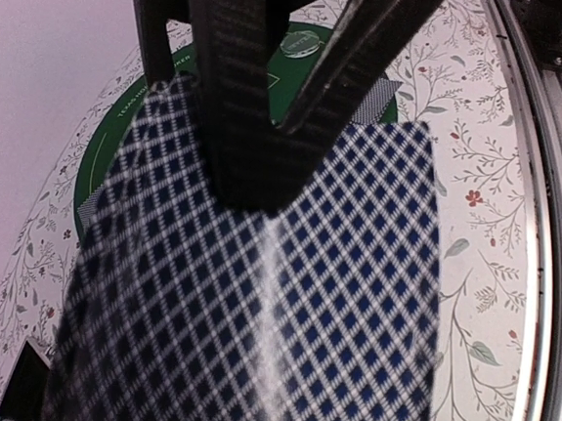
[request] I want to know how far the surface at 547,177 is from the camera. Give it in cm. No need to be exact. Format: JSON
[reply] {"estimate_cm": 29}
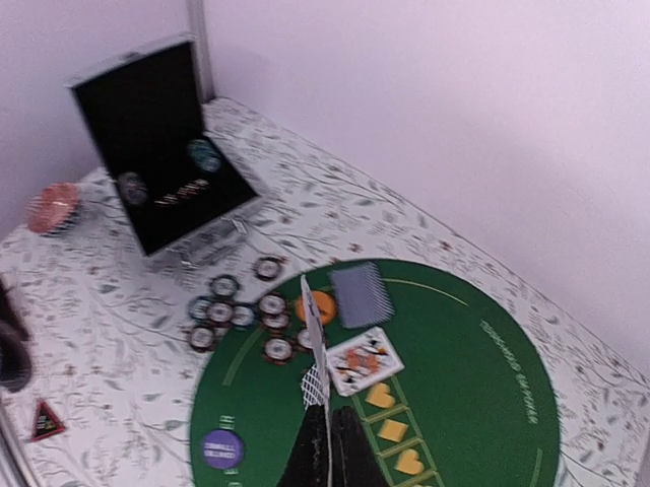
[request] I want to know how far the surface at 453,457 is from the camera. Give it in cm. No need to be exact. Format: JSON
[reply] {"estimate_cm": 34}
